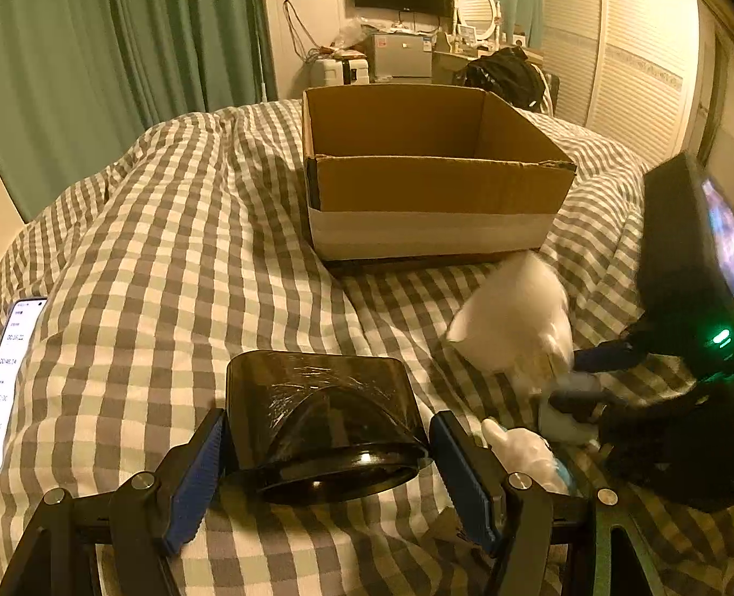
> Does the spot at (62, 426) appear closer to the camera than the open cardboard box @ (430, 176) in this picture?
yes
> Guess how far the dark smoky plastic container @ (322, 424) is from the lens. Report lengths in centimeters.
9.0 cm
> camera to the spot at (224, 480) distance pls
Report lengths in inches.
3.7 in
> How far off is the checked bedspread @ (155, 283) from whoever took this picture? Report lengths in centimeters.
14.7 cm
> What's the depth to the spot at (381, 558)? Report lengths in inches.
4.1 in
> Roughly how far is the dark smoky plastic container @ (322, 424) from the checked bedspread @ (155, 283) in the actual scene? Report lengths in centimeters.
12.1 cm
